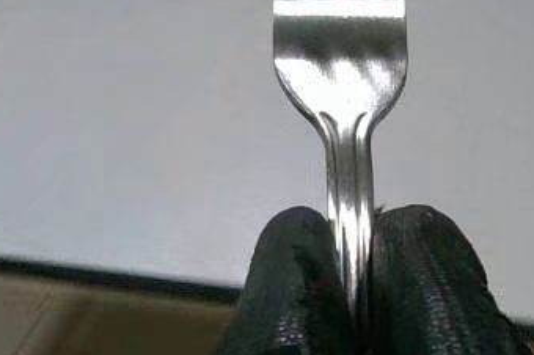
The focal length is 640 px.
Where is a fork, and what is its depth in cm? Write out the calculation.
Pixel: (338, 35)
Endpoints: (278, 76), (404, 76)
Size in the image = 404 - 278 = 126 px
Real size ~ 2.3 cm
Depth = focal length * real size / size in the image = 640 * 2.3 / 126 = 11.7 cm
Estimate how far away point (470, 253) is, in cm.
8.2
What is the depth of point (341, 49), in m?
0.118
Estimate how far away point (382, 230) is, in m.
0.089
